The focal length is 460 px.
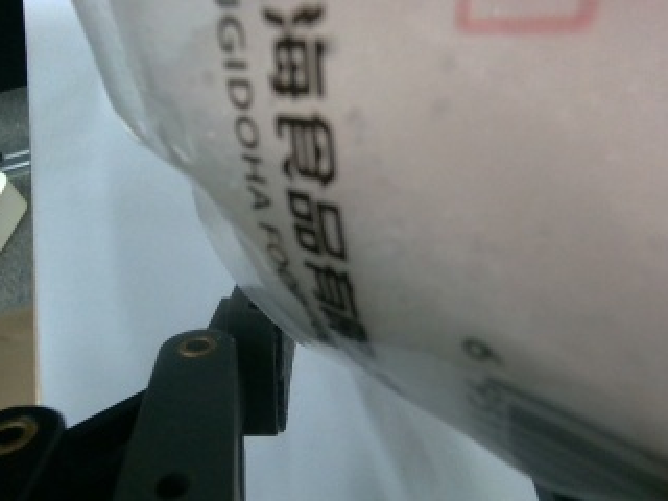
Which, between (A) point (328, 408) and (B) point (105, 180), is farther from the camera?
(B) point (105, 180)

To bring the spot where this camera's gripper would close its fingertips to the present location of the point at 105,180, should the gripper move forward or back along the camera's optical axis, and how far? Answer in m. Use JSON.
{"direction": "forward", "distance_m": 0.070}

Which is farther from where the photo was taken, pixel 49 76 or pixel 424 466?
pixel 49 76

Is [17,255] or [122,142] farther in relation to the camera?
[17,255]

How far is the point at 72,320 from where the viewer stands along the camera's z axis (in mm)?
151

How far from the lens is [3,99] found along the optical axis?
3.926 feet

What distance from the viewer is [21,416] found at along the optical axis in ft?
0.208

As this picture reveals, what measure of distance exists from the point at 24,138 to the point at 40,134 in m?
1.163

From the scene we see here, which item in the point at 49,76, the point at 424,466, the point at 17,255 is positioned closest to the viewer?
the point at 424,466

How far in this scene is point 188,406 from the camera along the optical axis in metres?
0.063

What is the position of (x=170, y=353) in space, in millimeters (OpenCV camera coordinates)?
(-27, 17, 74)

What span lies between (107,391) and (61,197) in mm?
86

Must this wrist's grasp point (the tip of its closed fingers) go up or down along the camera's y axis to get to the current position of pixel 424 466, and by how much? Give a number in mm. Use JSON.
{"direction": "down", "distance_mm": 53}

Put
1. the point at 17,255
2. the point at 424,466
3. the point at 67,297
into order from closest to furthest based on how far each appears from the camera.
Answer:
the point at 424,466 → the point at 67,297 → the point at 17,255

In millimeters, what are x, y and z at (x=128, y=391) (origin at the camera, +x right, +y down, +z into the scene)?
(-63, 43, 138)

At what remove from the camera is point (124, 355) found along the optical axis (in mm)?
144

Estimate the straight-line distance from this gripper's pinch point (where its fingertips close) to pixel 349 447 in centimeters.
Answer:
5.2

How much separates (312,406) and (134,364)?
58 mm

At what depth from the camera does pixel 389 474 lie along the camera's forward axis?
0.124 metres

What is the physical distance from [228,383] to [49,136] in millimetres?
183

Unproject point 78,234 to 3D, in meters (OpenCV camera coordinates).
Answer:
(-0.097, -0.006, 0.169)

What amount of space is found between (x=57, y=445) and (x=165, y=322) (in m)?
0.092

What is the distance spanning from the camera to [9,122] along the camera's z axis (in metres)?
1.155

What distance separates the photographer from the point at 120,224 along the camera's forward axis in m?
0.171

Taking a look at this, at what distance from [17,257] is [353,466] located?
110.9 centimetres

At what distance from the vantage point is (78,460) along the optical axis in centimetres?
6.5

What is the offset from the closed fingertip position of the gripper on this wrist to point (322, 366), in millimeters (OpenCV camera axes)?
(-11, 29, 28)
